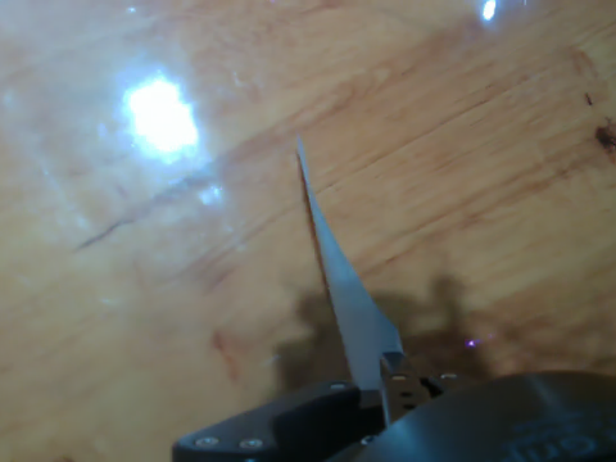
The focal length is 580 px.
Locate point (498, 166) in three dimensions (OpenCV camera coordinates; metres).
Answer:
(0.193, -0.065, 0.590)

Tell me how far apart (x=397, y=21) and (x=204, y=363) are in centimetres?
37.8

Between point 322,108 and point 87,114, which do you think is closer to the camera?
point 87,114

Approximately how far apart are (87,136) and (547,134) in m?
0.449

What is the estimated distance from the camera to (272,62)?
0.547 meters

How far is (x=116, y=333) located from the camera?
0.537m

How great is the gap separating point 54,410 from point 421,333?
35.7cm

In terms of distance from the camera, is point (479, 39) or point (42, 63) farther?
point (479, 39)

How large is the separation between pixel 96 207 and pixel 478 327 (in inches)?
15.42

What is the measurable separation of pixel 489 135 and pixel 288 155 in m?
0.205

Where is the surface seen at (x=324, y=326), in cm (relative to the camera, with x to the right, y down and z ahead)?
(1.6, 9.4, 57.0)

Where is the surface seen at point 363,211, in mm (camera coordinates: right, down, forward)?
(55, -20, 570)

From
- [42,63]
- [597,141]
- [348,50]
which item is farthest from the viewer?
[597,141]

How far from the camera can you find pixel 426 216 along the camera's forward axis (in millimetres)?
581

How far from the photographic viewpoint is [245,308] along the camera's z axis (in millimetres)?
556

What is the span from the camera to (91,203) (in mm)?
528

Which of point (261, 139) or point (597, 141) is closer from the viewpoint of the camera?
point (261, 139)

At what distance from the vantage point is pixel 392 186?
22.56 inches

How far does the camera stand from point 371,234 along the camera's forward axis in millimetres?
572

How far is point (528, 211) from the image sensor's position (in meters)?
0.598

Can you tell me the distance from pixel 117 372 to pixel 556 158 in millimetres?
482

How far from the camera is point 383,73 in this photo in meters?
0.565

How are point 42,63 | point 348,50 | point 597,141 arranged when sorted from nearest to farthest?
point 42,63 → point 348,50 → point 597,141
